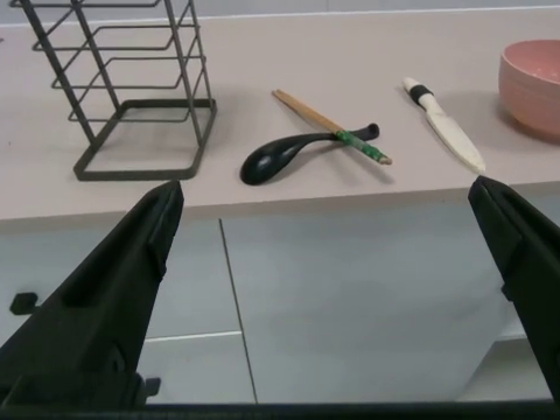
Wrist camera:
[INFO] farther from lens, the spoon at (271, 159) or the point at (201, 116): the point at (201, 116)
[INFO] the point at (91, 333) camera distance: 75 millimeters
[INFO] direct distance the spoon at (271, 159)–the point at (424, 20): 617 millimeters
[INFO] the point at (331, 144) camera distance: 408 millimeters
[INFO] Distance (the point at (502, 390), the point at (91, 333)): 991 millimeters
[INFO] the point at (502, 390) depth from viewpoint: 819 millimeters
